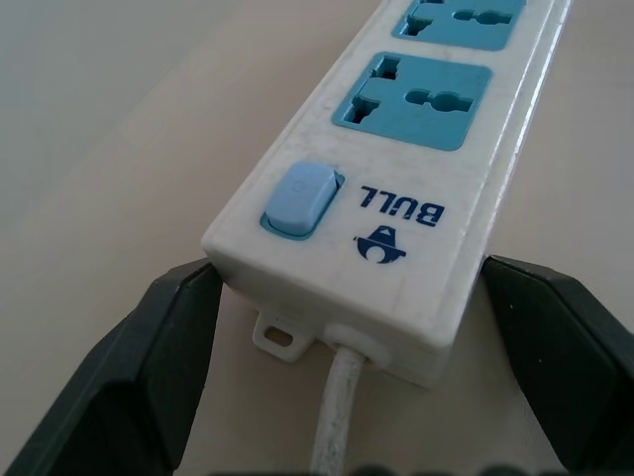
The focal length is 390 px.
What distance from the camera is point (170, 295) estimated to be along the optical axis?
0.247 feet

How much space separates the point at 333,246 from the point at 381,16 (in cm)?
8.2

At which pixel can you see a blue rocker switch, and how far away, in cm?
(298, 197), 8.2 cm

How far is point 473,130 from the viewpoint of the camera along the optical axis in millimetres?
88

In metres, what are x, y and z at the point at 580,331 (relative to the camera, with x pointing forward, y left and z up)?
(0.065, -0.044, -0.016)

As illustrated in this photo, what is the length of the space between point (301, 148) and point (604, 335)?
70 millimetres

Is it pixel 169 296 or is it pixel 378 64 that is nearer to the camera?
pixel 169 296

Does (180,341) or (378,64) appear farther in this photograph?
(378,64)

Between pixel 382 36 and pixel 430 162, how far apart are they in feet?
0.16

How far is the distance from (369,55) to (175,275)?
0.257 feet

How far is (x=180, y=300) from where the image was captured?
0.245 ft

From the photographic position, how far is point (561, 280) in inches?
3.02

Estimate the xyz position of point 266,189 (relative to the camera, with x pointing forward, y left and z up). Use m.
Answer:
(0.089, 0.011, 0.011)

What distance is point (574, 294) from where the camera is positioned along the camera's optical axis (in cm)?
7.2

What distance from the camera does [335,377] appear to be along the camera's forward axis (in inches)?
3.14

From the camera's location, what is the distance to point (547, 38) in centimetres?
10.4

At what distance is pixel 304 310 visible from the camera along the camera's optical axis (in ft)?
0.28
